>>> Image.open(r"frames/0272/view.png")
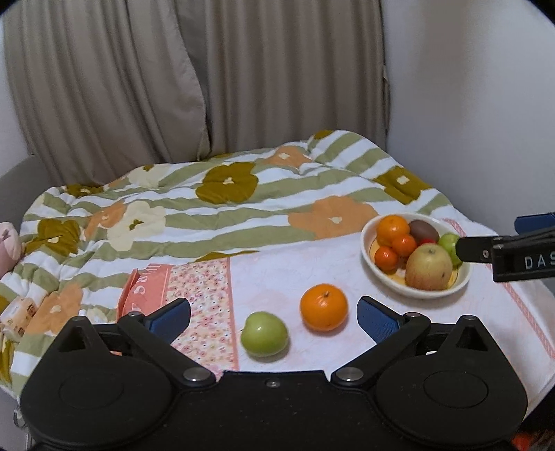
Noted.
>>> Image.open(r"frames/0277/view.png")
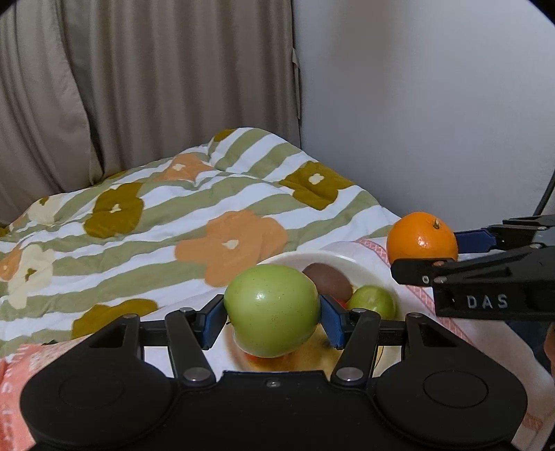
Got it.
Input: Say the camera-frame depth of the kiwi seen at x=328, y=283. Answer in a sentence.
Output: From where the picture was taken, the kiwi seen at x=328, y=283 is about 28.6 cm away.
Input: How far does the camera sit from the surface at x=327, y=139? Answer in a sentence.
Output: Along the camera's viewing axis, the surface at x=327, y=139 is 117.5 cm out.
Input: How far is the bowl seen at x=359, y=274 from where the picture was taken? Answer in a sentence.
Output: The distance from the camera to the bowl seen at x=359, y=274 comes out to 31.1 cm.
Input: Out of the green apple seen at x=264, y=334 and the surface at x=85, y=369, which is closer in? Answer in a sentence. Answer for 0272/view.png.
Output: Depth-wise, of the green apple seen at x=264, y=334 and the surface at x=85, y=369, the nearer is the surface at x=85, y=369.
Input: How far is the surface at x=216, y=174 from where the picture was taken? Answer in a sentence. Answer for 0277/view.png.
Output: The camera sees the surface at x=216, y=174 at a depth of 92.7 cm.
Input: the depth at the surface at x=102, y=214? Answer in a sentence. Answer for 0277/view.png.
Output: Along the camera's viewing axis, the surface at x=102, y=214 is 76.6 cm out.
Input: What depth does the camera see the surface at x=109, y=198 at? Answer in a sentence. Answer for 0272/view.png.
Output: Looking through the camera, the surface at x=109, y=198 is about 112.4 cm away.
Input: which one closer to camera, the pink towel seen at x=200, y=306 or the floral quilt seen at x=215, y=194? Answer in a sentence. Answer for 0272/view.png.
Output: Between the pink towel seen at x=200, y=306 and the floral quilt seen at x=215, y=194, the one that comes first in depth is the pink towel.
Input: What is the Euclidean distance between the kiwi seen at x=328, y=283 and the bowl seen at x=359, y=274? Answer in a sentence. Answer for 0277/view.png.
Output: Between the kiwi seen at x=328, y=283 and the bowl seen at x=359, y=274, the distance is 5.3 cm.
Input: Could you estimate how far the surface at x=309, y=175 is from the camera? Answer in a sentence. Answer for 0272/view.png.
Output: The estimated depth of the surface at x=309, y=175 from the camera is 96.6 cm.
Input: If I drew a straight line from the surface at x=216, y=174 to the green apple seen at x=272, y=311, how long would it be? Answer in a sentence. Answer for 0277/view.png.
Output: The distance separating the surface at x=216, y=174 and the green apple seen at x=272, y=311 is roughly 87.8 cm.
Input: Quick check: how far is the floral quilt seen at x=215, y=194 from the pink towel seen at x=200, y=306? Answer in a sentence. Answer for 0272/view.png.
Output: The floral quilt seen at x=215, y=194 and the pink towel seen at x=200, y=306 are 68.2 cm apart.
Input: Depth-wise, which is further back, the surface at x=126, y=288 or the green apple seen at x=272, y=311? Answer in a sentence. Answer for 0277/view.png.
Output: Ranking the surface at x=126, y=288 and the green apple seen at x=272, y=311 by depth, the farther comes out as the surface at x=126, y=288.
